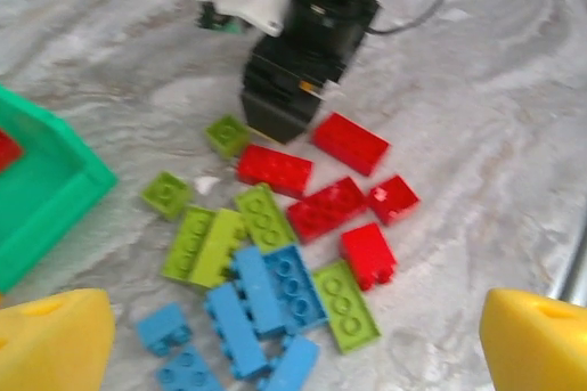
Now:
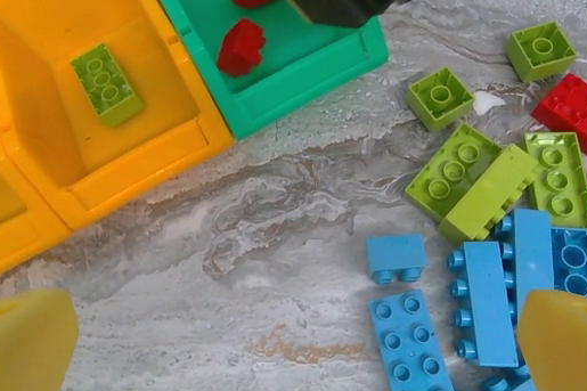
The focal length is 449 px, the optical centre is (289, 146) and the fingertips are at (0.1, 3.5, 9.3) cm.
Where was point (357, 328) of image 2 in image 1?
out of view
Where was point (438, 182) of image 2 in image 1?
[184, 257]
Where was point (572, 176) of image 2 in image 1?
[272, 212]
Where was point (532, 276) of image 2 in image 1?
[259, 294]
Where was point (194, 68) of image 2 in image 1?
out of view
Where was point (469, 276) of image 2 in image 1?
[217, 315]
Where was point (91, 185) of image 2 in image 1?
out of view
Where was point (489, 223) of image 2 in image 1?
[222, 271]
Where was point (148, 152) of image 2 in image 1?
out of view
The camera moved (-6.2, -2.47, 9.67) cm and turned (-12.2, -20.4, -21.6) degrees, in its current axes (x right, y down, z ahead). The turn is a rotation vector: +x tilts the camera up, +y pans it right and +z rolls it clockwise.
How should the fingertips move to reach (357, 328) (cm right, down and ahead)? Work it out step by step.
In image 1: out of view, so can't triangulate
Depth ≈ 26.8 cm
Right of the camera = (x - centre x) × depth / focal length = (357 - 289) × 26.8 / 449 = 4.1 cm
Down from the camera = (y - centre y) × depth / focal length = (328 - 146) × 26.8 / 449 = 10.9 cm
From the fingertips = (right, down, depth) - fingertips = (4.1, 10.9, 26.8) - (0.1, 3.5, 9.3) = (4.0, 7.4, 17.5) cm
Between the fingers? no
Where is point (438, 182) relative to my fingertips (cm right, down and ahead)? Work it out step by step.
In image 1: (184, 257)
Lens distortion: small
Corrected for the turn = (184, 257) rotated by (12.2, 20.4, 21.6) degrees = (329, 144)
Parallax in x = 329 - 438 = -109 px
Pixels from centre = 329 - 289 = 40 px
Depth = (focal length × move right - pixels from centre × move ahead) / parallax = (449 × (-6.2) - 40 × 9.67) / (-109) = (-2783.8 - 386.8) / (-109) = -3170.6 / (-109) = 29.1 cm
Right of the camera = (x - centre x) × depth / focal length = (438 - 289) × 29.1 / 449 = 9.7 cm
Down from the camera = (y - centre y) × depth / focal length = (182 - 146) × 29.1 / 449 = 2.3 cm
From the fingertips = (right, down, depth) - fingertips = (9.7, 2.3, 29.1) - (0.1, 3.5, 9.3) = (9.6, -1.2, 19.8) cm
Between the fingers? no
